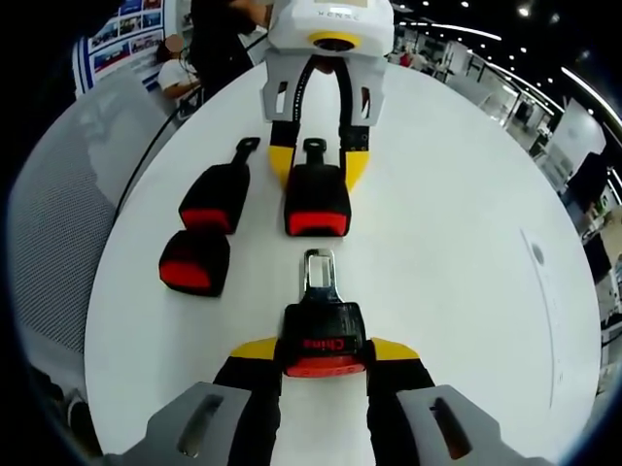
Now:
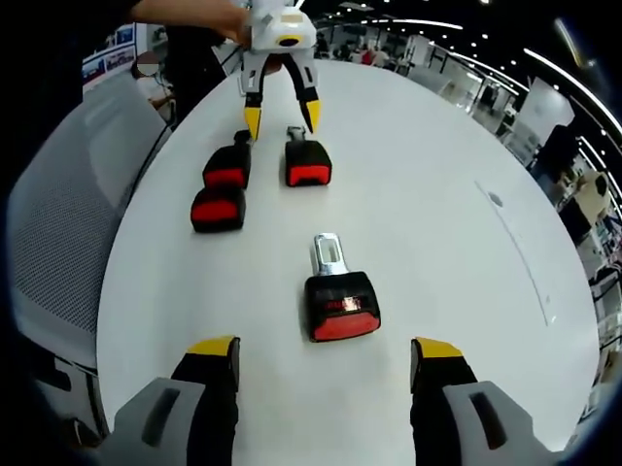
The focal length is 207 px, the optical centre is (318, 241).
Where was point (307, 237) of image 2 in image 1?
hidden
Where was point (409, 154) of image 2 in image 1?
[453, 189]
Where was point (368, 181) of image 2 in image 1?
[400, 231]
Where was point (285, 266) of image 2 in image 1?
hidden
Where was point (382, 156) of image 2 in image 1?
[421, 192]
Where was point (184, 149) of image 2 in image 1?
[180, 156]
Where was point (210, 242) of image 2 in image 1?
[184, 303]
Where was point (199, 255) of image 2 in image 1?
[172, 318]
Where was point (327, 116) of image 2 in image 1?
hidden
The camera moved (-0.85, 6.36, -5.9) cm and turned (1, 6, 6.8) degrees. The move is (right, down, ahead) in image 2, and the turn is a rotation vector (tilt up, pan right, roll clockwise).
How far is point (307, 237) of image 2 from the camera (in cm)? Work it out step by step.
In image 1: hidden, so can't triangulate
Depth ≈ 19.4 cm
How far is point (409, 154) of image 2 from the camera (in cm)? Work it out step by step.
In image 1: (453, 189)
Lens distortion: too large to triangulate
Depth ≈ 31.0 cm
